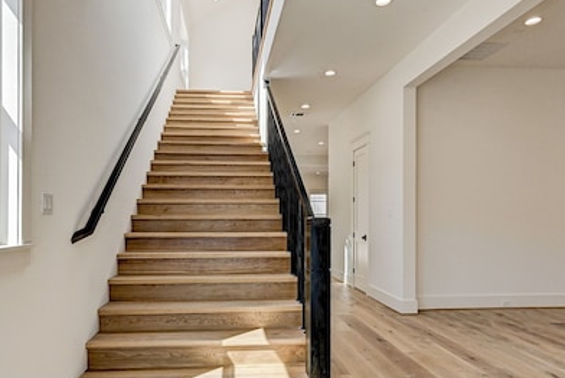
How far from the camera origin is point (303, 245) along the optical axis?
2630 millimetres

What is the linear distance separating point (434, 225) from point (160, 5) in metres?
4.33

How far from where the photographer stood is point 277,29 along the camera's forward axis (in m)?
3.92

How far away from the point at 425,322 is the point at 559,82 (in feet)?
11.2

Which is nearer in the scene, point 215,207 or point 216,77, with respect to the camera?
point 215,207

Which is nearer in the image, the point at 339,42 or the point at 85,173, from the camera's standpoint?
the point at 85,173

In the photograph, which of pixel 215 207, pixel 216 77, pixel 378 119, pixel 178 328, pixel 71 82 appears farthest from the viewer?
pixel 216 77

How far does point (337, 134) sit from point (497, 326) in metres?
4.16

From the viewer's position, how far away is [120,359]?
2156 mm

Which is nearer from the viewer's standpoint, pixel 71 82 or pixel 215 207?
pixel 71 82

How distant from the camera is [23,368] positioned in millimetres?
1475

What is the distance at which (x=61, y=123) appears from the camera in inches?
75.7

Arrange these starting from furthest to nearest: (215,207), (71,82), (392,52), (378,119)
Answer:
(378,119) → (392,52) → (215,207) → (71,82)

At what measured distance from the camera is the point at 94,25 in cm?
245

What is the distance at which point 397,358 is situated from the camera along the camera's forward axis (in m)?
3.01

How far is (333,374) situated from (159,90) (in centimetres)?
340

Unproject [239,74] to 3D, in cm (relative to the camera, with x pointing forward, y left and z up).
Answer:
(1056, 118, 300)

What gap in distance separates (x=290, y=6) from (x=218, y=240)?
6.80ft

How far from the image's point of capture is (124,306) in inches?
99.3

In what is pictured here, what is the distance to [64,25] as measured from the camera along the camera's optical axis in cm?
199

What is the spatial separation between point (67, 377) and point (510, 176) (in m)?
5.08

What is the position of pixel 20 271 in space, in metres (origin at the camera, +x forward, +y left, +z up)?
(1.48, 1.07, -0.34)

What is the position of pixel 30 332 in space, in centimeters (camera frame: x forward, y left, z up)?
(154, 108, -61)
